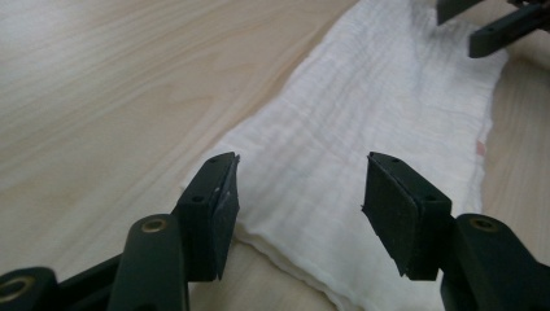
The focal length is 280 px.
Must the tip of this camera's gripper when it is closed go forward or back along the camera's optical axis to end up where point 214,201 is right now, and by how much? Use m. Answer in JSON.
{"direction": "back", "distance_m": 0.040}

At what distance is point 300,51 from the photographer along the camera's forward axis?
0.201 m

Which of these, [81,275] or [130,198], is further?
[130,198]

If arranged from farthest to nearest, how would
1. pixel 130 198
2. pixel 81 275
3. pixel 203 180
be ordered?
pixel 130 198, pixel 203 180, pixel 81 275

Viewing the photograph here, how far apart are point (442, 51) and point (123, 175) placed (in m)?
0.269

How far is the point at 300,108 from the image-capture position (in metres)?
0.160

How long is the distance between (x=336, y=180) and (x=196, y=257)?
0.323 ft

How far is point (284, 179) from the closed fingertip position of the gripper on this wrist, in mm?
30

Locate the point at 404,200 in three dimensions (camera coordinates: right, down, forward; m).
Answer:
(0.035, 0.012, 0.076)

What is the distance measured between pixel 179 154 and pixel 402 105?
0.153m

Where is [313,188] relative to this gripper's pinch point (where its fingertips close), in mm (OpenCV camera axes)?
(10, 10, 33)

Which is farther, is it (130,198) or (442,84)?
(442,84)

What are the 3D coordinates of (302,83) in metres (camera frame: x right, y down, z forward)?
(0.016, -0.043, 0.166)

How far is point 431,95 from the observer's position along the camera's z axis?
0.696ft

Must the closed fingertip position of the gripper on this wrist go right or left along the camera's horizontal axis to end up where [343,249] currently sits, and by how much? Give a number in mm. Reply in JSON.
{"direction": "right", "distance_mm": 23}

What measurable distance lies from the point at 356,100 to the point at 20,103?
0.180 m

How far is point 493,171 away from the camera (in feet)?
0.622

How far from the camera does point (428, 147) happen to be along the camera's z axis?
0.602 ft

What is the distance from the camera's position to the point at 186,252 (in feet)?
0.210

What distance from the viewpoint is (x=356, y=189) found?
0.153 metres

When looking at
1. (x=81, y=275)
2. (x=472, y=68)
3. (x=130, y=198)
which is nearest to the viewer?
(x=81, y=275)

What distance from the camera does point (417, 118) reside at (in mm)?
195

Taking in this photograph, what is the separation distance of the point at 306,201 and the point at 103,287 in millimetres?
97

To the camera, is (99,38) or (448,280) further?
(99,38)

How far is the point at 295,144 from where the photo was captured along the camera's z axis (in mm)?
151

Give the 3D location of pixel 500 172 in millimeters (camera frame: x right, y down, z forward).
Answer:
(154, 12, 191)
